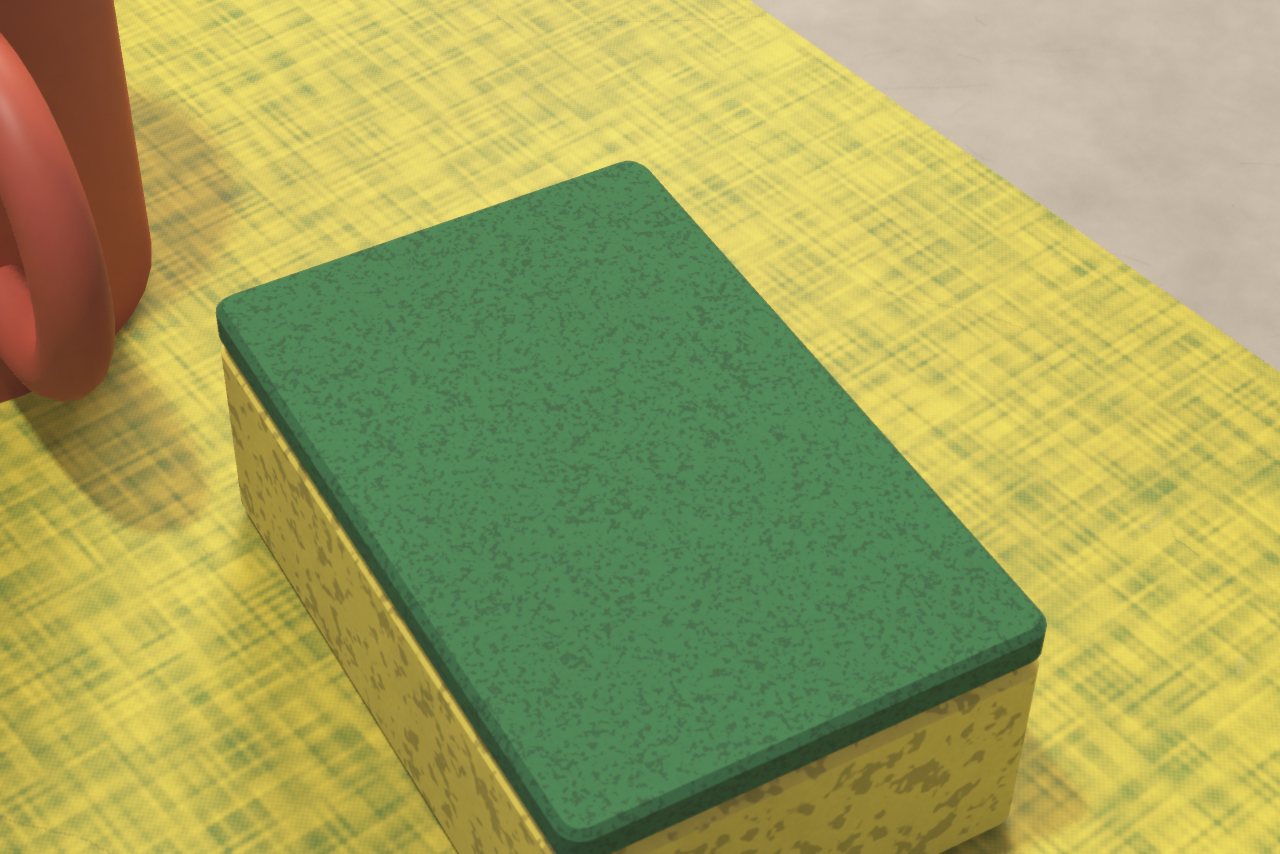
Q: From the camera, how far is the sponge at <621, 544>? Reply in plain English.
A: Along the camera's viewing axis, the sponge at <621, 544> is 29.8 centimetres out.
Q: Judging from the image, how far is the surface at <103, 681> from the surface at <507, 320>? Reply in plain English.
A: The straight-line distance between the surface at <103, 681> and the surface at <507, 320> is 7.1 centimetres.
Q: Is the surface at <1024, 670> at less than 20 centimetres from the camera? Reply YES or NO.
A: NO
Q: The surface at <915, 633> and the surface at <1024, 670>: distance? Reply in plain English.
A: The surface at <915, 633> and the surface at <1024, 670> sit about 1.5 centimetres from each other.
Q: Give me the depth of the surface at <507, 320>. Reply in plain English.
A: The depth of the surface at <507, 320> is 32.6 centimetres.
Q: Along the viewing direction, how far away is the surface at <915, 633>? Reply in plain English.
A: The distance between the camera and the surface at <915, 633> comes out to 28.9 centimetres.
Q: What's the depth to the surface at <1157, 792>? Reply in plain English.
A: The distance between the lens and the surface at <1157, 792> is 32.1 centimetres.
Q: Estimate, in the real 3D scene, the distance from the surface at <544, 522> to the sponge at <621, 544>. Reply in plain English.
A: Straight-line distance, the surface at <544, 522> to the sponge at <621, 544>: 1.0 centimetres.
